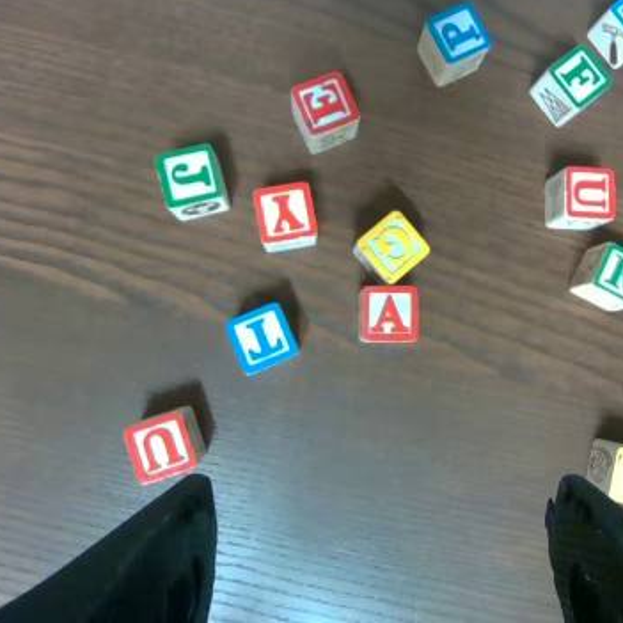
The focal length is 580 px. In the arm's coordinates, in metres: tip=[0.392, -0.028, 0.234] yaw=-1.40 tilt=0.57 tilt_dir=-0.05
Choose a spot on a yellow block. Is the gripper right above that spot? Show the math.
Yellow block: at (393, 249)
Where the gripper would land: (318, 401)
Gap right in the image ≈ 0.037 m
Gap up in the image ≈ 0.084 m
Image right, in the arm's axes = (cos(yaw), sin(yaw)) = (cos(-1.40), sin(-1.40)) = (0.170, -0.985)
Image up, in the arm's axes = (-sin(yaw), cos(yaw)) = (0.985, 0.170)
Move = gap right × image right + gap up × image up = 0.037 × (0.170, -0.985) + 0.084 × (0.985, 0.170) = (0.089, -0.022) m
New position = tip + move = (0.392, -0.028) + (0.089, -0.022) = (0.481, -0.050) m
Length of the move = √(0.089² + (-0.022)²) = 0.092 m
Lined up (within 0.02 m)? 0.092 ≥ 0.02, so no
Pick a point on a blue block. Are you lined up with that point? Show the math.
Blue block: at (261, 338)
Where the gripper would land: (318, 401)
Gap right in the image ≈ -0.032 m
Gap up in the image ≈ 0.035 m
Image right, in the arm's axes = (cos(yaw), sin(yaw)) = (cos(-1.40), sin(-1.40)) = (0.170, -0.985)
Image up, in the arm's axes = (-sin(yaw), cos(yaw)) = (0.985, 0.170)
Move = gap right × image right + gap up × image up = -0.032 × (0.170, -0.985) + 0.035 × (0.985, 0.170) = (0.029, 0.037) m
New position = tip + move = (0.392, -0.028) + (0.029, 0.037) = (0.421, 0.009) m
Length of the move = √(0.029² + 0.037²) = 0.047 m
Lined up (within 0.02 m)? 0.047 ≥ 0.02, so no
